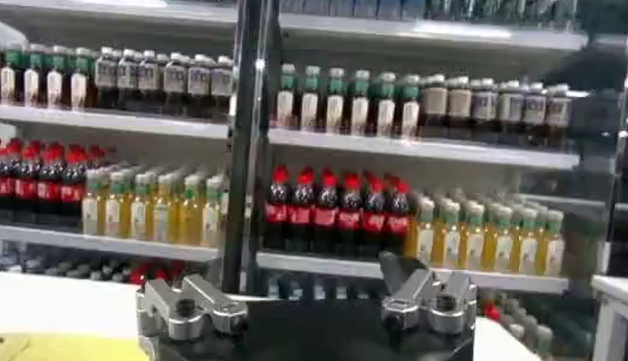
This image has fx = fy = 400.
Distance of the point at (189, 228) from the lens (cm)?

114.2cm.

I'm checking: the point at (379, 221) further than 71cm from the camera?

Yes.

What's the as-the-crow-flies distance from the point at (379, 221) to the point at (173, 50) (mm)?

919mm.

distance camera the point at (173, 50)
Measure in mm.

1372mm.

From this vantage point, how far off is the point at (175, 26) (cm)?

122.8cm.

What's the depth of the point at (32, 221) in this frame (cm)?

113.0cm.

